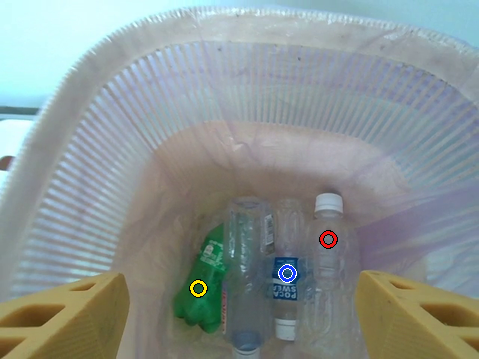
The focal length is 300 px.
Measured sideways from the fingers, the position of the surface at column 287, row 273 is 5 cm to the right.
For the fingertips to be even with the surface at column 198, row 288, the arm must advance 18 cm.
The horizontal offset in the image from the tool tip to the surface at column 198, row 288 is 5 cm to the left.
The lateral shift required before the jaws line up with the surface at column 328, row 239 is 9 cm to the right.
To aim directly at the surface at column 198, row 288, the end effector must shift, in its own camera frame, down.
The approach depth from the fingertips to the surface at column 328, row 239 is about 18 cm.
